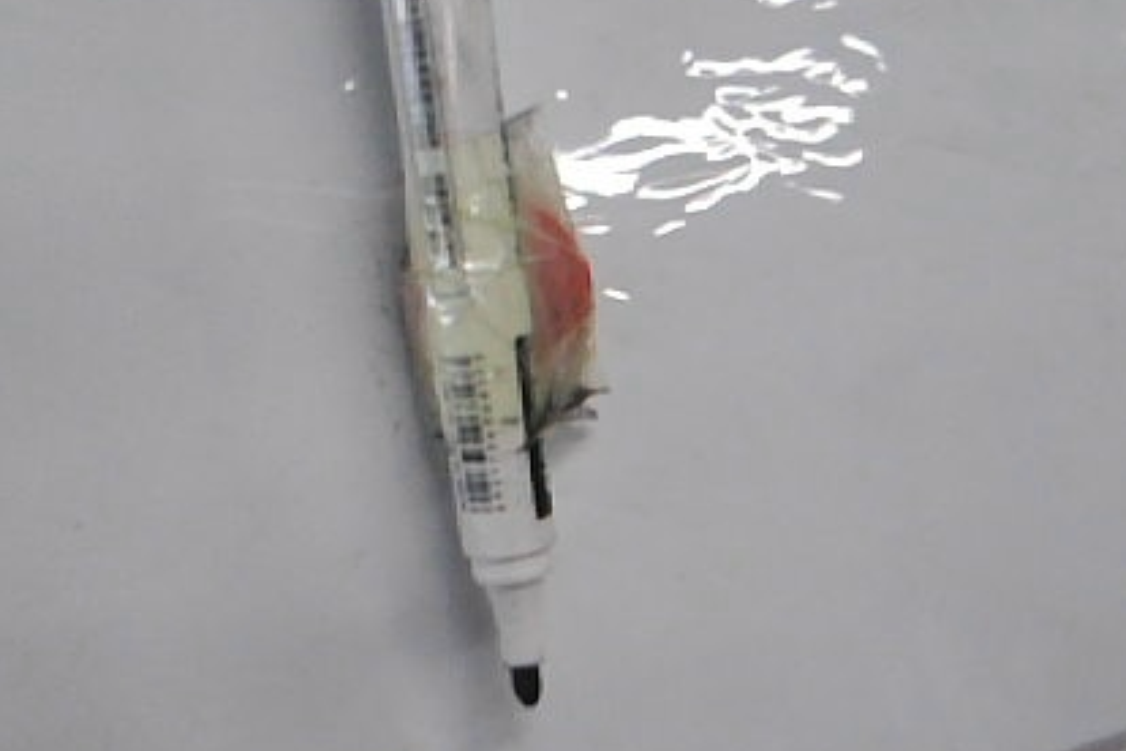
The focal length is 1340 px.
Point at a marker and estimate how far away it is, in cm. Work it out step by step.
Location: (463, 240)
Opposite edges: (415, 314), (528, 302)
Span in the image = sqrt((528 - 415)^2 + (314 - 302)^2) = 114 px
Actual span: about 1.7 cm
Distance = focal length * actual span / span in the image = 1340 * 1.7 / 114 = 20.0 cm
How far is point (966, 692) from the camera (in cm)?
25.0
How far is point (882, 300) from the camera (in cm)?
23.1
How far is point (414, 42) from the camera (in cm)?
18.5
